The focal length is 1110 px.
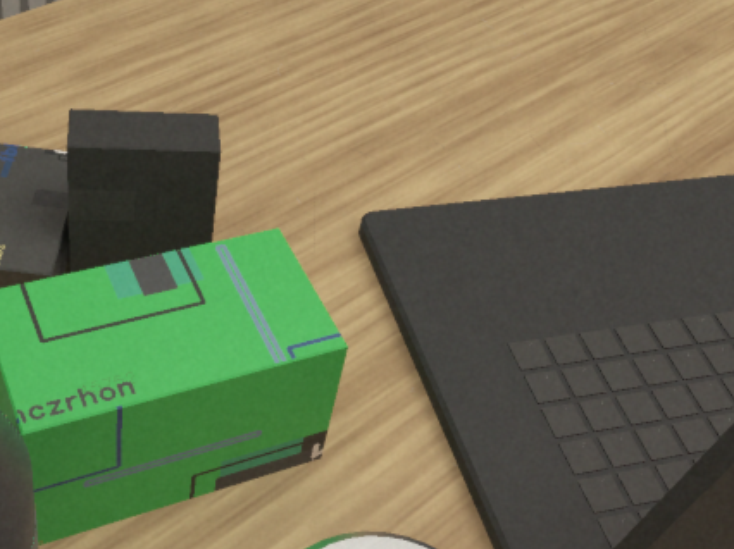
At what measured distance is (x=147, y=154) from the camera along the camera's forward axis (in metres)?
0.468

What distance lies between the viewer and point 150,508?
0.442m

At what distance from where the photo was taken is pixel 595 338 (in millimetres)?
535

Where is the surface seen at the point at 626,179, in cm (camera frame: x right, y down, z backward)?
(14.9, -5.5, -64.5)

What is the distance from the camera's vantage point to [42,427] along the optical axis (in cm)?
37.3

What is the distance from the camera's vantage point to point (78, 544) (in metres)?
0.429

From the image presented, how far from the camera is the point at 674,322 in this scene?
0.551 meters

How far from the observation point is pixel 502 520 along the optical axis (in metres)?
0.457

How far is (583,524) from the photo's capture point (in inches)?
18.20

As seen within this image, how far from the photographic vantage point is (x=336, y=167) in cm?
61.0
